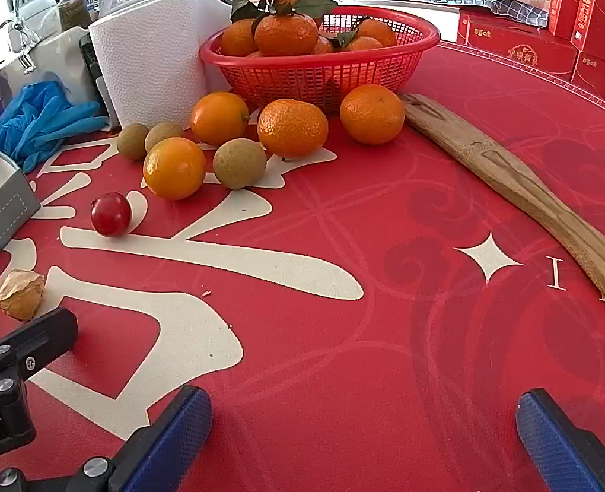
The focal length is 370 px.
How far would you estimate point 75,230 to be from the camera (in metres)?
0.169

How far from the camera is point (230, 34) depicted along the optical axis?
208 mm

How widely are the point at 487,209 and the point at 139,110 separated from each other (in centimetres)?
20.2

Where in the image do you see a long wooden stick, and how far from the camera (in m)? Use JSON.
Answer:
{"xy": [596, 259], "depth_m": 0.107}

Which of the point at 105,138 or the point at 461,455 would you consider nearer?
the point at 461,455

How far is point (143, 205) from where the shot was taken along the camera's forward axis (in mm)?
171

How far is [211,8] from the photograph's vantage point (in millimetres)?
209

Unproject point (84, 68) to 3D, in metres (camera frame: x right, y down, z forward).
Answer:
(-0.176, -0.142, 0.227)

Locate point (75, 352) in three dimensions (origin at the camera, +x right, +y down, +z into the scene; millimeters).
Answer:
(-90, 37, 119)

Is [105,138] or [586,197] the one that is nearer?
[586,197]

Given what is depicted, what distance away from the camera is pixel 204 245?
0.145 metres

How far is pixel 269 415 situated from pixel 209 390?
0.021 meters

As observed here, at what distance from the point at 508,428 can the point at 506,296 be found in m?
0.047

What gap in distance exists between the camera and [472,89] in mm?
222

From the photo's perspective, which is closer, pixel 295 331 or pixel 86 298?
pixel 295 331

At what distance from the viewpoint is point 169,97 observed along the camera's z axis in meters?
0.201

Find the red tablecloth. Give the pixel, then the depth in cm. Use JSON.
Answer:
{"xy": [359, 354], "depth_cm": 10.6}

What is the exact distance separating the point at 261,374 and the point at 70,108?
0.262 meters

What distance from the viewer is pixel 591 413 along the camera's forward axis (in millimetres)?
77
